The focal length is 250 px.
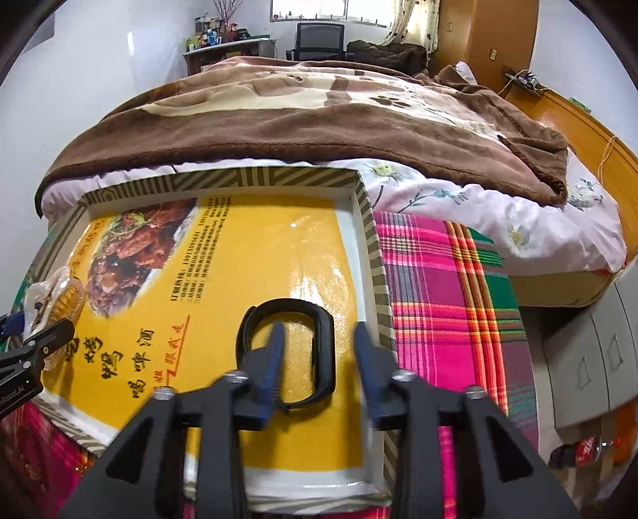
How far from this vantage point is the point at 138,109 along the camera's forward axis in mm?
426

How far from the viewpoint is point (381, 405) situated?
2.71 inches

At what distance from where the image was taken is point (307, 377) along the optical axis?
0.429 ft

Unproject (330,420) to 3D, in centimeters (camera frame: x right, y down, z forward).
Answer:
(0.7, 8.4, 11.6)

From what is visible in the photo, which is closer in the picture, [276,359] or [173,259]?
[276,359]

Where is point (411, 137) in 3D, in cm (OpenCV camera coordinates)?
(21.3, -29.4, 47.0)

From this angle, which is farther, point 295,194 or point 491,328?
point 295,194

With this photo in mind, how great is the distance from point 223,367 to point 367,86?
1042 mm

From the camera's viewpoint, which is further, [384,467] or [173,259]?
[173,259]

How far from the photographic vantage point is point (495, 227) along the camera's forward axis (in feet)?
1.06

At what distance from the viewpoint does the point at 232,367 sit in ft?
0.43

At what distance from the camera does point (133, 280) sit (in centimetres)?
15.9

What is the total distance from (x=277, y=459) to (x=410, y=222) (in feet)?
0.69

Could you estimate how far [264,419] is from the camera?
66 mm

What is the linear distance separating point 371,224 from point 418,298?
6.4 centimetres

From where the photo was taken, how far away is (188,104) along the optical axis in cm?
50.0

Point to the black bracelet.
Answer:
(287,351)

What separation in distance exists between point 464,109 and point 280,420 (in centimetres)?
131.6
